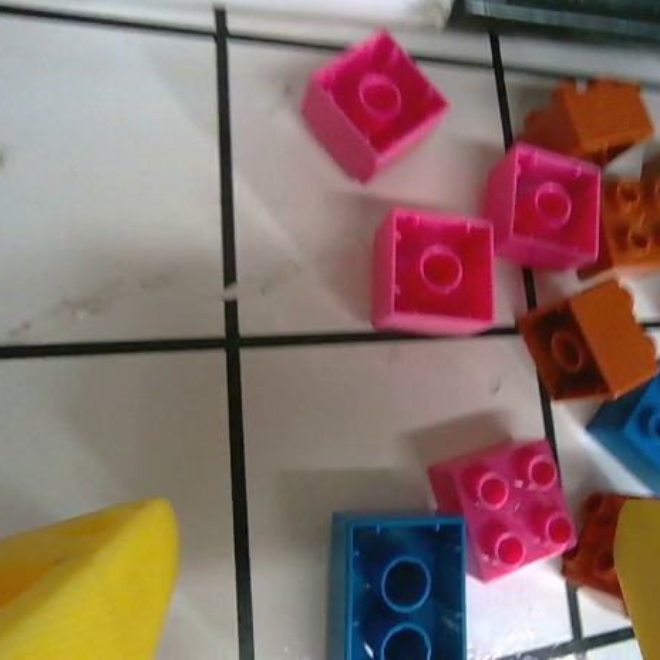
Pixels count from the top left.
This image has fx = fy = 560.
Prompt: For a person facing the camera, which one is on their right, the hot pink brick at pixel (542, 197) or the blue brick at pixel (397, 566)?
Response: the blue brick

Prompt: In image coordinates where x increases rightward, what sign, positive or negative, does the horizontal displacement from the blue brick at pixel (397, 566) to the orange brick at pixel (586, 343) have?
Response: positive

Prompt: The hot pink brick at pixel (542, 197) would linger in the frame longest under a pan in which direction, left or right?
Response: right

